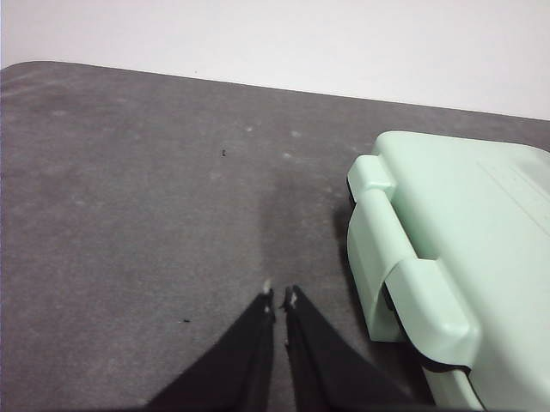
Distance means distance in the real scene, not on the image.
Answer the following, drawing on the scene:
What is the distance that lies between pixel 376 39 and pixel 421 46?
0.259 ft

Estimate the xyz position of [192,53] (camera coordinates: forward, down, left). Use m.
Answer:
(0.649, -0.254, 0.147)

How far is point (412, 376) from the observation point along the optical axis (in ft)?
0.78

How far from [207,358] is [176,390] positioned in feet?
0.04

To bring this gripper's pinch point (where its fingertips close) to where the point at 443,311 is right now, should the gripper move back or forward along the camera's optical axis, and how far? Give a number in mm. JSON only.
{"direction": "forward", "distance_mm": 58}

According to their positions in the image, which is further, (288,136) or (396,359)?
(288,136)

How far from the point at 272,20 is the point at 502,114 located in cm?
46.4

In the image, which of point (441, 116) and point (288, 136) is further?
point (441, 116)

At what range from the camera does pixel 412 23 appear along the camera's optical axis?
0.64 m

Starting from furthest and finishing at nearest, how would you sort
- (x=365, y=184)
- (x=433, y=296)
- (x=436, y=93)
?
1. (x=436, y=93)
2. (x=365, y=184)
3. (x=433, y=296)

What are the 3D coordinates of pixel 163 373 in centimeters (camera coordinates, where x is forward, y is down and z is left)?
(22.0, 9.4, 6.6)

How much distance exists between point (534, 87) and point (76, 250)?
2.595 ft

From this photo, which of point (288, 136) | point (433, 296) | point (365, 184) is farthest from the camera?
point (288, 136)

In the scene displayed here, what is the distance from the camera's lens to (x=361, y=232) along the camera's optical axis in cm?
26.9

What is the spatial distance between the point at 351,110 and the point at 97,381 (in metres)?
0.55

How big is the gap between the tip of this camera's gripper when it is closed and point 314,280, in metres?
0.18

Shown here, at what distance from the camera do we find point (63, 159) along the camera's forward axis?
39.3cm

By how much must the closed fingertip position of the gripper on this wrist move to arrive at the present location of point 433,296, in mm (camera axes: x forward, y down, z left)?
(65, 14, -72)

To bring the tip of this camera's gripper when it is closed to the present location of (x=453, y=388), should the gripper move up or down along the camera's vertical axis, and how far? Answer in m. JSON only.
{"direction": "down", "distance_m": 0.056}

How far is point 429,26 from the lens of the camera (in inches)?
25.43

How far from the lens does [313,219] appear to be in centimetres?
36.5

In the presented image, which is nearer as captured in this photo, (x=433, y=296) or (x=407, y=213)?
(x=433, y=296)

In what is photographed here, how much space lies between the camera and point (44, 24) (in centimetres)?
61.0

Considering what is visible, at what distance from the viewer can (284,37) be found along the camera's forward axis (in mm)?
644

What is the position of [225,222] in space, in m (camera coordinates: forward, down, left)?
(0.343, 0.014, 0.049)

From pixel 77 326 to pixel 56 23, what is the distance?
22.30 inches

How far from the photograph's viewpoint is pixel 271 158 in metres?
0.46
